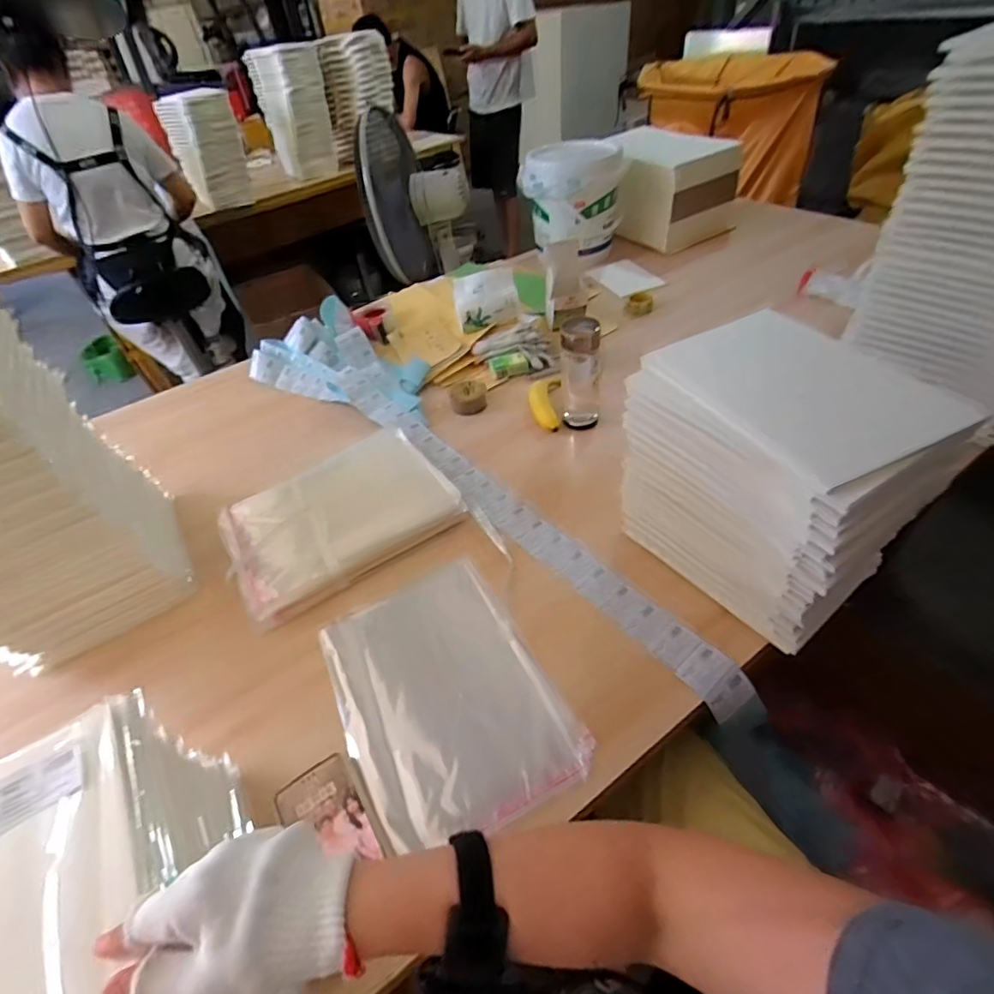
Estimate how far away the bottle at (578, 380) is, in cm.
86.2
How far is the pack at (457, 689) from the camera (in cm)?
59.9
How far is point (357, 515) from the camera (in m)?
0.765
